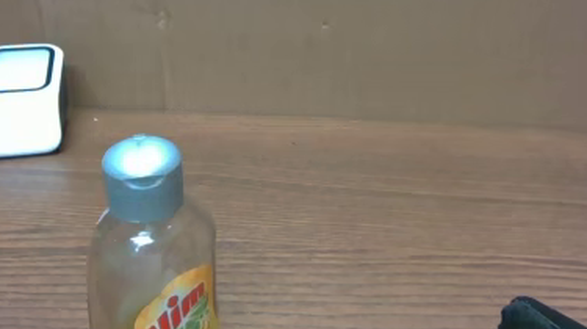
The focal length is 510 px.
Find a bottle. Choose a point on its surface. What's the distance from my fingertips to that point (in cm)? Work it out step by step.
Where the fingertips would meet: at (255, 320), depth: about 9.5 cm
Bottle: at (152, 260), depth: about 20.4 cm
Forward = object depth - fingertip depth = 20.4 - 9.5 = 10.9 cm
Right of the fingertips: about -4.2 cm
Down from the fingertips: about 1.6 cm
Distance = sqrt(forward^2 + right^2 + down^2) = sqrt(10.9^2 + (-4.2)^2 + 1.6^2) = 11.8 cm
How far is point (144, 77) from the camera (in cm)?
63.5
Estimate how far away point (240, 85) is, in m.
0.627
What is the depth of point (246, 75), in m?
0.621
